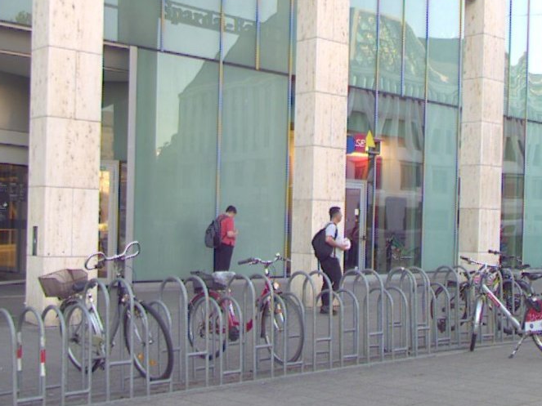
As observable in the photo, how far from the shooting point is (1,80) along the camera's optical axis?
15.8 metres

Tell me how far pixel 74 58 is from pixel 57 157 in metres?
1.32

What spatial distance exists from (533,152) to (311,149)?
13.2m

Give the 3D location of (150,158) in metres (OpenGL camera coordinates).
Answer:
(-2.38, 0.84, -15.79)

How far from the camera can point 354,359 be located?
8.85 metres

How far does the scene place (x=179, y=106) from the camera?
53.5ft

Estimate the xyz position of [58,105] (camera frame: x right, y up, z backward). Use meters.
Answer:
(-2.87, 1.26, -10.84)

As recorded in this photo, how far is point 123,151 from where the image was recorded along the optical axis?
55.2ft

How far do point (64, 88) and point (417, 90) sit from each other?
40.8 feet

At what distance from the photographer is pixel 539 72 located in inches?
1003

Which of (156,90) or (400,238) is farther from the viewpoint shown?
(400,238)

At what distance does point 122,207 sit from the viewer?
660 inches

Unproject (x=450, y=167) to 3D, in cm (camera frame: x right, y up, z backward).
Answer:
(486, 90, -2236)

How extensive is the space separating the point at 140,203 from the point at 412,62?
9060mm

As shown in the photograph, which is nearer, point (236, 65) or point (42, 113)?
point (42, 113)

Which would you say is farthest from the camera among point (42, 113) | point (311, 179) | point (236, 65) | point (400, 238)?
point (400, 238)

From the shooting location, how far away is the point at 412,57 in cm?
2128

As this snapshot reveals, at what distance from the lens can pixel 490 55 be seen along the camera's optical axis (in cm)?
1772

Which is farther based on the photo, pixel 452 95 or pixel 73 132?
pixel 452 95

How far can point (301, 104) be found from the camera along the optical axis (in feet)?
47.4

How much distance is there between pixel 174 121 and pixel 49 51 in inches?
217

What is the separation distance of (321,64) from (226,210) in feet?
12.2

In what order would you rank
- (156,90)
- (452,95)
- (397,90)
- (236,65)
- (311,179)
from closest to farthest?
(311,179), (156,90), (236,65), (397,90), (452,95)
